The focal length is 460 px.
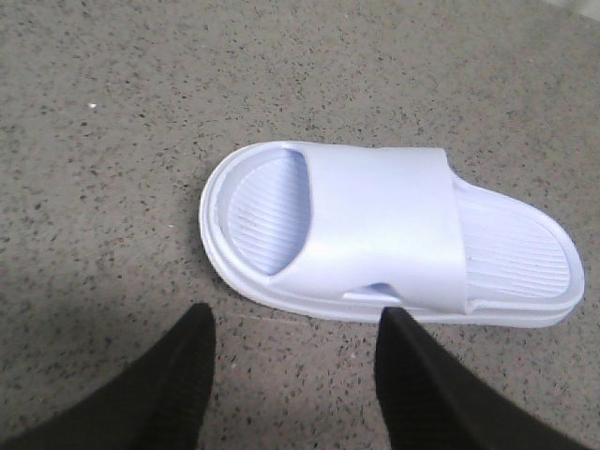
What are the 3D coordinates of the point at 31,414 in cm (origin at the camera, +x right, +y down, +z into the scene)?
(-10.4, 8.0, 17.9)

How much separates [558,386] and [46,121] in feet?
1.059

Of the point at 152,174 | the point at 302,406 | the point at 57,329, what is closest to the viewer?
the point at 57,329

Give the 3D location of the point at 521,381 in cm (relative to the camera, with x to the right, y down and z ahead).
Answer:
(12.9, 10.2, 27.1)

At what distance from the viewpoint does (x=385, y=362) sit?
0.107 metres

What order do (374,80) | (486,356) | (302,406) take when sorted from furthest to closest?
(374,80) > (486,356) > (302,406)

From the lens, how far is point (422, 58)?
37.6 cm

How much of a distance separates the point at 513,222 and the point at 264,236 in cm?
16.4

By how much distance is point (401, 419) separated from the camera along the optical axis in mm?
95

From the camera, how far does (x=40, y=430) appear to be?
0.062 m

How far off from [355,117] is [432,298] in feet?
0.469

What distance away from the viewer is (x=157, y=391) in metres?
0.074

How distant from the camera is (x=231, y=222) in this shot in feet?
0.708

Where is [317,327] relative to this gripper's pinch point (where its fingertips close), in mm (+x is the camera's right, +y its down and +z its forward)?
(9, 30, 123)

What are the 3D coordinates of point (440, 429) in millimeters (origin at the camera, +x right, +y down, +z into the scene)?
(22, 36, 75)

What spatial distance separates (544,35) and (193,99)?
14.99 inches

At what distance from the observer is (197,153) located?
25.9 centimetres

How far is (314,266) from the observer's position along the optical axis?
0.210 meters

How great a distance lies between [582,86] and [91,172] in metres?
0.447

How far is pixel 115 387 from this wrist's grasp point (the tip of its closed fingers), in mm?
51

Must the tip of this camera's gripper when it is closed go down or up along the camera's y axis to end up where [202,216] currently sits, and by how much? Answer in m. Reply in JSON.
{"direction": "up", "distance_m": 0.029}

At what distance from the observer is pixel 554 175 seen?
37.1cm

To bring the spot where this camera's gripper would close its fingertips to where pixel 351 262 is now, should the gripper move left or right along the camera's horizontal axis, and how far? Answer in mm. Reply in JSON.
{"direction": "right", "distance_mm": 24}

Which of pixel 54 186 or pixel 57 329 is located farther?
pixel 54 186

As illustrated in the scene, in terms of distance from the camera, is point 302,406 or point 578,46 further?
point 578,46

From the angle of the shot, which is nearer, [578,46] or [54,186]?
[54,186]

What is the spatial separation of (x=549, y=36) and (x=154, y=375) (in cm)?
52.3
